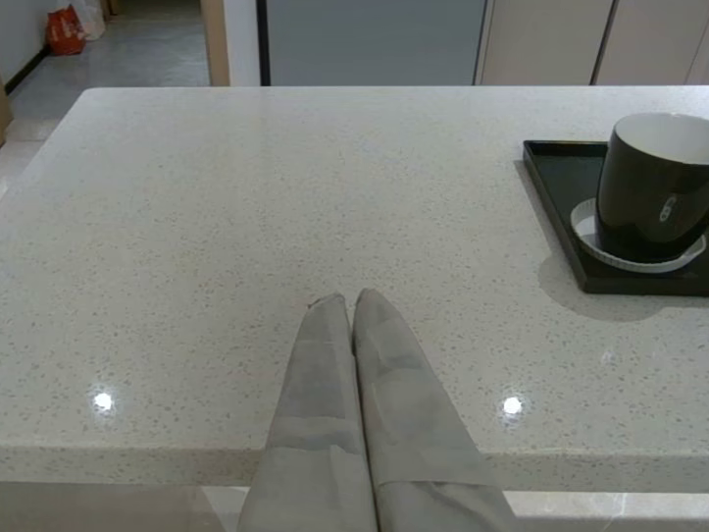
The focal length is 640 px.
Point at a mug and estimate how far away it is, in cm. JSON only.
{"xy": [662, 181], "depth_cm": 44.0}
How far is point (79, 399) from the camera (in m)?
0.401
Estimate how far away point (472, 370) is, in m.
0.427
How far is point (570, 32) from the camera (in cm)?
180.2
